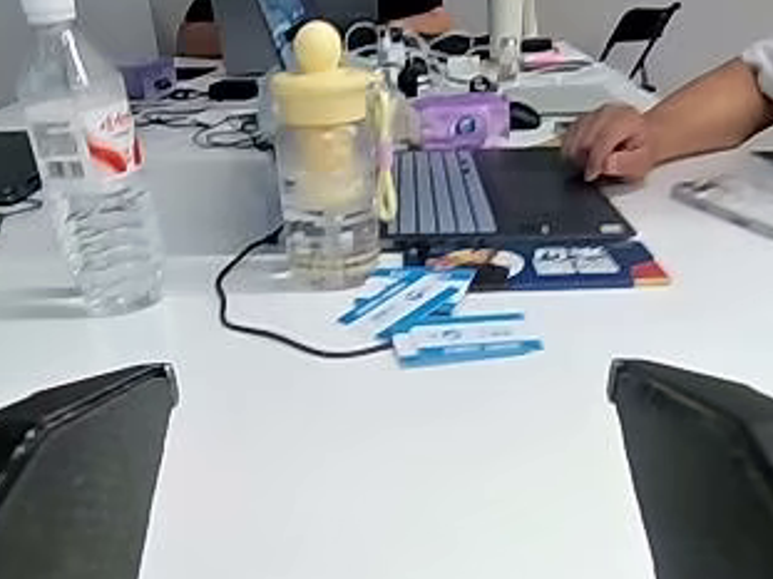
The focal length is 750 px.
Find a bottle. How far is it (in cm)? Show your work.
Location: (70, 90)
Opposite edges: (37, 160), (138, 135)
Size in the image = √((138 - 37)² + (160 - 135)²) = 104 px
Actual size ≈ 7.2 cm
Distance = focal length · actual size / size in the image = 750 · 7.2 / 104 = 51.9 cm
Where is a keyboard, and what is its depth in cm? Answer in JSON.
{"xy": [441, 185], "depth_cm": 85.9}
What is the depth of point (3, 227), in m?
0.785
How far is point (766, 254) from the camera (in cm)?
66.9
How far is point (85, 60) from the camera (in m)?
0.528
